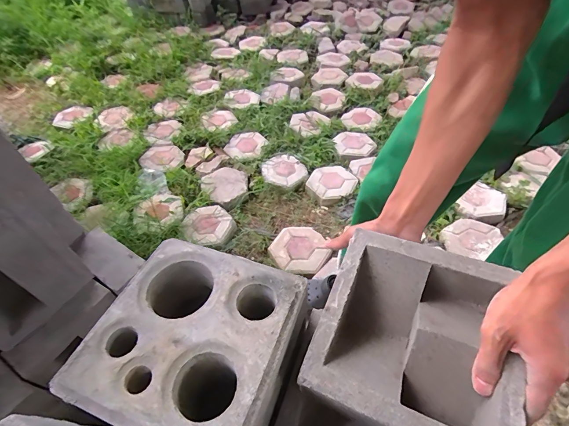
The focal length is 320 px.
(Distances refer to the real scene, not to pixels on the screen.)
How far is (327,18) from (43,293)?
2.471 metres

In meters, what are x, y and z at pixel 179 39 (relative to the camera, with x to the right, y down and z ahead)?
(-0.716, -1.188, 2.216)

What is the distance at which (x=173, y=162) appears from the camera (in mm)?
1468

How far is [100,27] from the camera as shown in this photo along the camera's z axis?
2235mm

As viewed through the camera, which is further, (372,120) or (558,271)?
(372,120)

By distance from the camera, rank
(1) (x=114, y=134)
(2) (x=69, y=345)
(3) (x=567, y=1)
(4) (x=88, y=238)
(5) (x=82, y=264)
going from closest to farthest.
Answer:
(3) (x=567, y=1) < (2) (x=69, y=345) < (5) (x=82, y=264) < (4) (x=88, y=238) < (1) (x=114, y=134)

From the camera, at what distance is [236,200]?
132.8 cm

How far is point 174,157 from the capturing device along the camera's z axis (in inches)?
58.40

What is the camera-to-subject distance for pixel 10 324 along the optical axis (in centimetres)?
60.2

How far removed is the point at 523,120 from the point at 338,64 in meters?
1.773

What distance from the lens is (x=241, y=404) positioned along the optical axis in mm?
294

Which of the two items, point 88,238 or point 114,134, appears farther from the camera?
point 114,134

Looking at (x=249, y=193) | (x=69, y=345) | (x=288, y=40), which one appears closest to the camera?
(x=69, y=345)

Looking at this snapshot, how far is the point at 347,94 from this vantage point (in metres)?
1.794

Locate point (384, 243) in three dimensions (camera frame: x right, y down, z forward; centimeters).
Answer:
(12.6, 3.8, 40.8)

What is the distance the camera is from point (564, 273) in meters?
0.290

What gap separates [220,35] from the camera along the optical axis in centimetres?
231.6

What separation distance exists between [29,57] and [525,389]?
2.421 metres

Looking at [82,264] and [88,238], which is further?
[88,238]

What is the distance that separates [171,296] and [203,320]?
10.6 centimetres

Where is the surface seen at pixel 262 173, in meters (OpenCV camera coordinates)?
(-0.096, -0.170, 1.403)

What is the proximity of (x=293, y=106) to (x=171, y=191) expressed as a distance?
0.825 metres

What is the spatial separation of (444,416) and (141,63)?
7.085 feet
